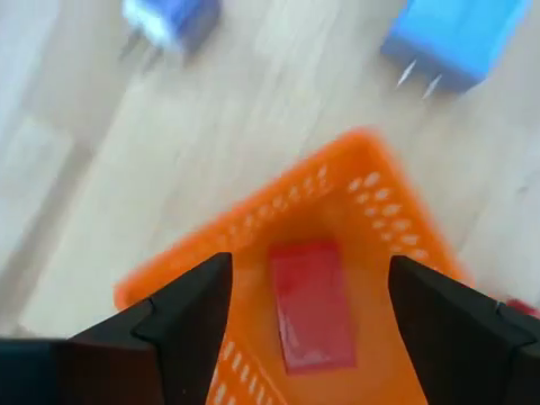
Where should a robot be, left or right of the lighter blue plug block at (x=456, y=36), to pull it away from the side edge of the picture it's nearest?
Left.
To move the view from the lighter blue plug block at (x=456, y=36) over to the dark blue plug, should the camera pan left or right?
Left.
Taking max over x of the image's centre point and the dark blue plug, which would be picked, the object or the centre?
The centre.
